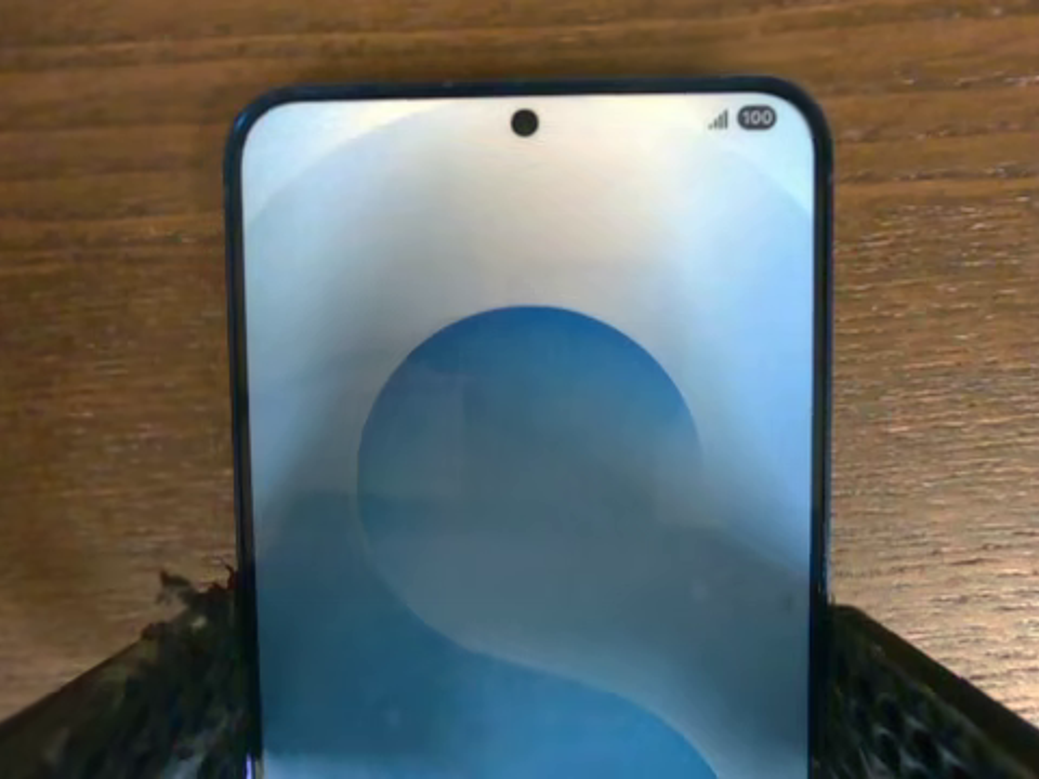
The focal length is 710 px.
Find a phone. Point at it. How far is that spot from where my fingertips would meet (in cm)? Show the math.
Where the fingertips would meet: at (539, 640), depth ~ 9.5 cm
Phone: at (529, 252), depth ~ 8.7 cm
Forward = object depth - fingertip depth = 8.7 - 9.5 = -0.8 cm
Right of the fingertips ~ -0.1 cm
Down from the fingertips ~ -5.1 cm
Straight-line distance = sqrt(forward**2 + right**2 + down**2) = sqrt((-0.8)**2 + (-0.1)**2 + (-5.1)**2) = 5.2 cm
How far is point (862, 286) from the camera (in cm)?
10.4
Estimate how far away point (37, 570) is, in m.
0.106
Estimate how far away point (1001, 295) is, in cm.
10.4
